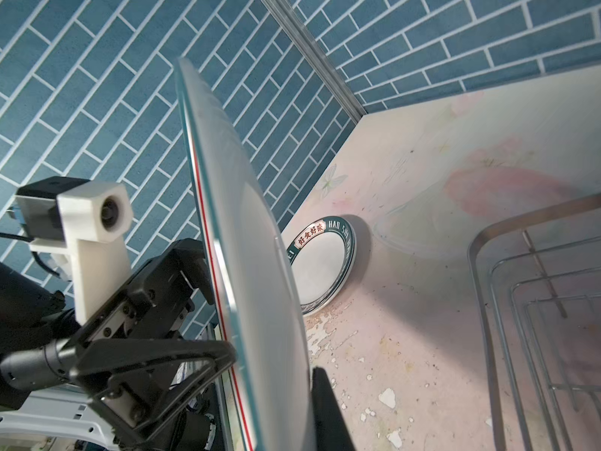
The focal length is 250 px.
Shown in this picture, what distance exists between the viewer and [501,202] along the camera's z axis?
0.312 meters

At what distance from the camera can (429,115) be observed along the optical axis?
51.0 centimetres

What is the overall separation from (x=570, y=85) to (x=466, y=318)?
0.315m

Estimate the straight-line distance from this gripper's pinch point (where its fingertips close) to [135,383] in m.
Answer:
0.098

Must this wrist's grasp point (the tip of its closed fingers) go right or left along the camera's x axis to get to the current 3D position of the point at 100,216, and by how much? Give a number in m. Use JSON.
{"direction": "left", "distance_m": 0.109}

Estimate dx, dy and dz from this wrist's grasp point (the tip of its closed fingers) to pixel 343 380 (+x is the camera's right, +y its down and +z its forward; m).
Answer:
(0.058, 0.141, 0.241)

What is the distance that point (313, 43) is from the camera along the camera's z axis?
67.4cm

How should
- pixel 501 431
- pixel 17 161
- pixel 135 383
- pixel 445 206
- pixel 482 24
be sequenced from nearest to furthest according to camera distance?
pixel 135 383, pixel 501 431, pixel 445 206, pixel 482 24, pixel 17 161

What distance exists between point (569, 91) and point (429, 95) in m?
0.269

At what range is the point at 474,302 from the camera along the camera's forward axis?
27.2 centimetres

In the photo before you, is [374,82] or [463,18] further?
[374,82]

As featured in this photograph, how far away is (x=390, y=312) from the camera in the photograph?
0.339m

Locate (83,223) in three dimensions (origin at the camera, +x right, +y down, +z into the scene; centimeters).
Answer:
(-11.5, -0.1, 13.4)

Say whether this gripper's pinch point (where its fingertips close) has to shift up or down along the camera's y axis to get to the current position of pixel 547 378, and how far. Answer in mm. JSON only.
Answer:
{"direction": "down", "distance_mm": 63}

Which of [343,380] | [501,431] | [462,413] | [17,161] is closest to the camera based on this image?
[501,431]

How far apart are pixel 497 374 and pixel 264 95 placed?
0.689 m

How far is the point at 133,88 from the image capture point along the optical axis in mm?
560

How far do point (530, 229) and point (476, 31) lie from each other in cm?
32.2

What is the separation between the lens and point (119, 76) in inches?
21.49

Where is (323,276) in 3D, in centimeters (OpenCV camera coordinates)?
(4.4, 9.1, 47.8)

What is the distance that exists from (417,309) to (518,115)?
0.972ft

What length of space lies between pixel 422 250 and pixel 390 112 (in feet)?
1.317

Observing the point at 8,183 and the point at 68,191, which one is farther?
the point at 8,183

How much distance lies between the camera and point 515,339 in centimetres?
23.2

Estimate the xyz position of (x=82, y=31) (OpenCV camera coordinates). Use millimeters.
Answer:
(-425, -353, 509)

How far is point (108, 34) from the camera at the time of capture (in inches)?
20.71

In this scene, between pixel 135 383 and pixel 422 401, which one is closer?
pixel 135 383
